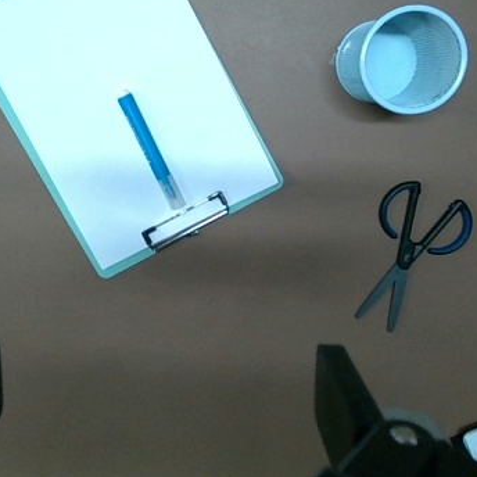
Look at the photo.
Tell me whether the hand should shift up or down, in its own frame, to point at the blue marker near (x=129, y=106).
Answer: up
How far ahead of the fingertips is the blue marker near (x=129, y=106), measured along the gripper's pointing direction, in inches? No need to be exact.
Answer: roughly 15 in
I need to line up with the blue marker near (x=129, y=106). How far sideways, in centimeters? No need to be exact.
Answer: left: 5 cm
